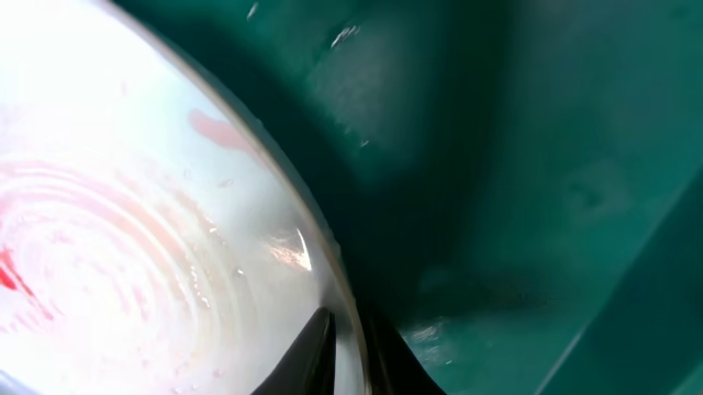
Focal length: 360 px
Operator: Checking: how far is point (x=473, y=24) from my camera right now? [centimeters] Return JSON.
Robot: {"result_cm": 6.5}
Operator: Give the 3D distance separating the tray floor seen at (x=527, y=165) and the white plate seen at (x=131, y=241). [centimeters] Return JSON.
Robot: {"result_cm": 10.3}
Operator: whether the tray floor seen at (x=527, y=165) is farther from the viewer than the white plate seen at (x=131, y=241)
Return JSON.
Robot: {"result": false}
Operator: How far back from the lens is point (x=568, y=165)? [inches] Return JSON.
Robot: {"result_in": 2.8}
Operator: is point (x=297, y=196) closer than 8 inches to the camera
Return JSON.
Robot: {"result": true}
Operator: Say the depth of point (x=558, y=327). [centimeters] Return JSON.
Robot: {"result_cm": 8.7}
